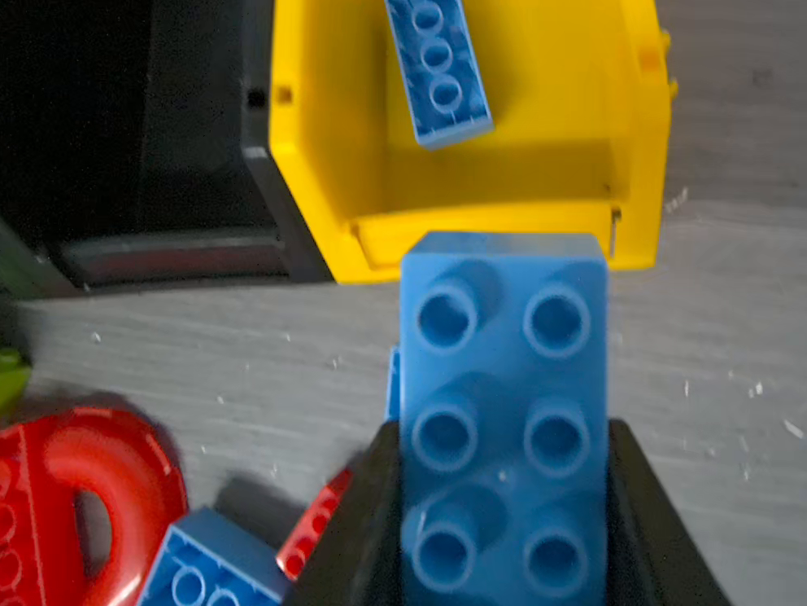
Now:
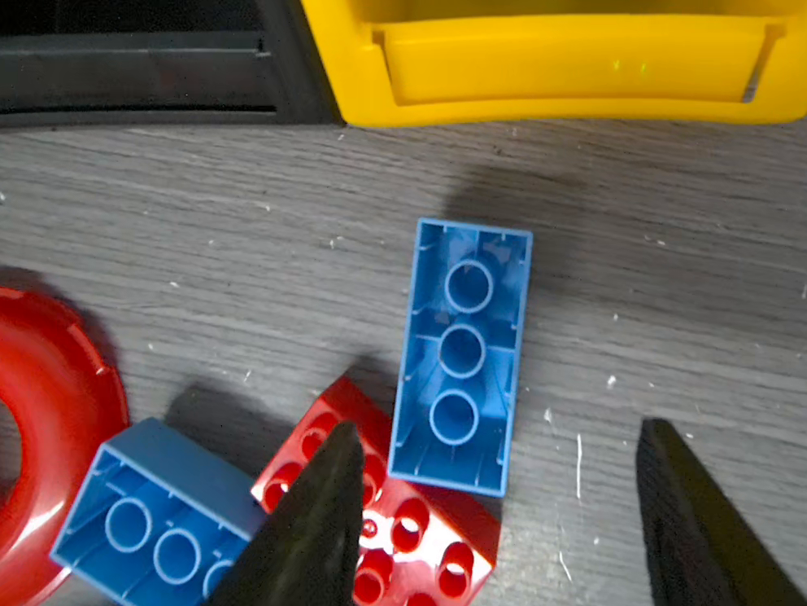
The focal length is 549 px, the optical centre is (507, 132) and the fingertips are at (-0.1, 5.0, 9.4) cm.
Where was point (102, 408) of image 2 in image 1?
[168, 498]
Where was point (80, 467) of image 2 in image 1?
[153, 544]
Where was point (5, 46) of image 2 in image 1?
[112, 242]
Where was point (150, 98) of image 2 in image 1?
[206, 271]
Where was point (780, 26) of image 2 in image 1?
[618, 208]
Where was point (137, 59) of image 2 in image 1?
[197, 248]
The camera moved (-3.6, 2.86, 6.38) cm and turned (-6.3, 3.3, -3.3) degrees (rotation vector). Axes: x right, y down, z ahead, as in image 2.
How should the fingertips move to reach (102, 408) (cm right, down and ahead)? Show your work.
Match in image 1: (168, 498)
Lens distortion: small
Without the rotation = (168, 498) rotated by (6.3, -3.3, 3.3) degrees = (127, 408)
Parallax in x = 127 - 102 = 25 px
Pixels from centre = 127 - 507 = -380 px
Depth = (focal length · move right - pixels from centre · move ahead) / parallax = (549 · (-3.6) - (-380) · 6.38) / 25 = (-1976.4 - (-2424.4)) / 25 = 448 / 25 = 17.9 cm
Right of the camera ≈ -13.2 cm
Down from the camera ≈ 8.4 cm
Offset = (right, down, depth) - fingertips = (-13.2, 8.4, 17.9) - (-0.1, 5.0, 9.4) = (-13.1, 3.4, 8.5) cm
Would closing now pinch that exact spot? no
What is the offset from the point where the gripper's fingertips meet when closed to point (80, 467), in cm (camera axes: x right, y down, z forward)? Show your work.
Match in image 1: (153, 544)
Lens distortion: small
Without the rotation = (153, 544) rotated by (6.3, -3.3, 3.3) degrees = (113, 450)
Parallax in x = 113 - 80 = 33 px
Pixels from centre = 113 - 507 = -394 px
Depth = (focal length · move right - pixels from centre · move ahead) / parallax = (549 · (-3.6) - (-394) · 6.38) / 33 = (-1976.4 - (-2513.72)) / 33 = 537.32 / 33 = 16.3 cm
Right of the camera ≈ -12.7 cm
Down from the camera ≈ 9.3 cm
Offset = (right, down, depth) - fingertips = (-12.7, 9.3, 16.3) - (-0.1, 5.0, 9.4) = (-12.6, 4.3, 6.9) cm
Would closing now pinch that exact spot? no
